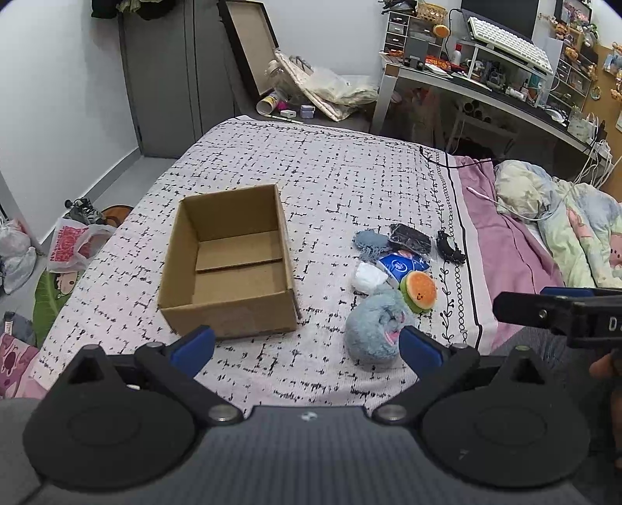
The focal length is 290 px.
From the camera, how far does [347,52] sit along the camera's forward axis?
3.165 feet

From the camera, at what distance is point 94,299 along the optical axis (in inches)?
14.27

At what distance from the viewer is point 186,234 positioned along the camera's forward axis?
40.8 centimetres

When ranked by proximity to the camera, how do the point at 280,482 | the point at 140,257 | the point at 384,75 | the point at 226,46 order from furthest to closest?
the point at 226,46, the point at 384,75, the point at 140,257, the point at 280,482

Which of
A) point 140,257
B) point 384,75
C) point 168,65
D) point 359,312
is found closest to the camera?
point 359,312

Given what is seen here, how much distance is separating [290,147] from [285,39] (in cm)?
72.2

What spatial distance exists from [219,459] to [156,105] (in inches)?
68.89

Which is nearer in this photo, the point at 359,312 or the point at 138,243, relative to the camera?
the point at 359,312

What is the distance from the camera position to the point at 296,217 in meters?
0.510

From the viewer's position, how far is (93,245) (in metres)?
0.954

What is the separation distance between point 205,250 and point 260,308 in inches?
8.01

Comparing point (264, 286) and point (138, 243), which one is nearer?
point (264, 286)

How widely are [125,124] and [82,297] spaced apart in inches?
57.50

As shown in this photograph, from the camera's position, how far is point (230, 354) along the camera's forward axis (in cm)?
33.9

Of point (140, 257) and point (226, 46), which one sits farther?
point (226, 46)

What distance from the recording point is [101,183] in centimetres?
124.4

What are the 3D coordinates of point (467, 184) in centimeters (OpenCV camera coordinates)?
(40.6, -19.2, 64.6)

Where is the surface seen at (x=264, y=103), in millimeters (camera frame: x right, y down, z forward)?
(-157, -553, 912)

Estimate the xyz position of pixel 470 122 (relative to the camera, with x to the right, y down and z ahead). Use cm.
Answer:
(62.8, -53.2, 90.6)

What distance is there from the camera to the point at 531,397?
2.04 inches

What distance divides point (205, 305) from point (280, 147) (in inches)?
20.56

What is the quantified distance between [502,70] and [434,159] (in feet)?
2.109

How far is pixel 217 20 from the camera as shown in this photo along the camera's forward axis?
3.014 ft
